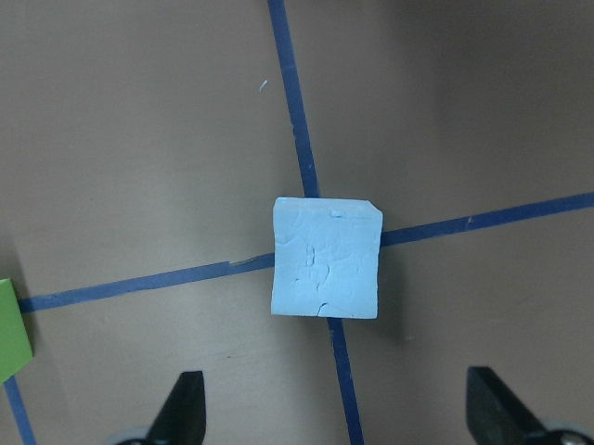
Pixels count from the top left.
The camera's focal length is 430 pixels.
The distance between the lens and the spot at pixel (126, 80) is 27 centimetres.
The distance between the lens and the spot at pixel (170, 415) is 12 centimetres.
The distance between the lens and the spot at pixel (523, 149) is 28 centimetres.
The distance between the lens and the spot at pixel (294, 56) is 27 centimetres.
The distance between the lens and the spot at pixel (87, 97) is 27 centimetres.
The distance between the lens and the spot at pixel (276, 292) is 23 centimetres.
